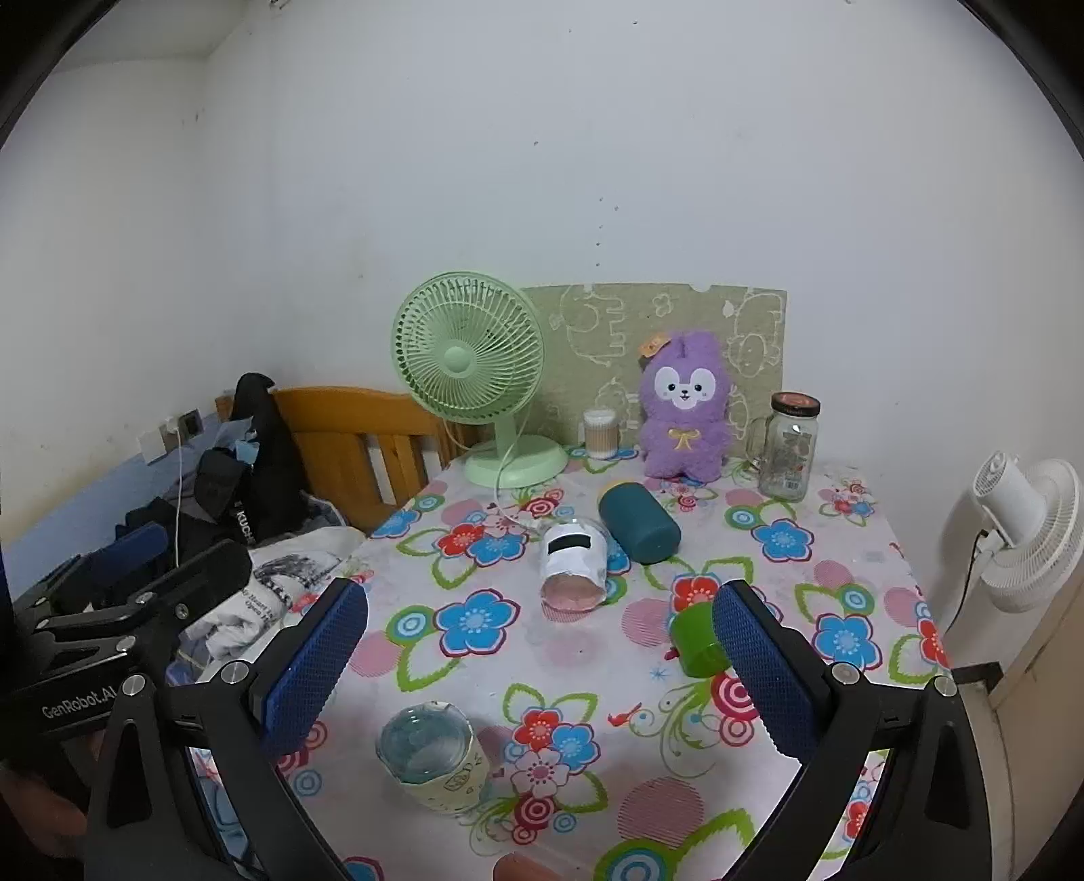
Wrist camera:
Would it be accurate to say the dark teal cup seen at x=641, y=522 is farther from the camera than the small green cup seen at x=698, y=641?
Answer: yes
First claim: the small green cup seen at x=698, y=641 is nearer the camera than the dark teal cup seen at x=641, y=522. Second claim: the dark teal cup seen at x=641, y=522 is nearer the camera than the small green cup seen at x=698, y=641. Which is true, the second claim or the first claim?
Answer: the first claim
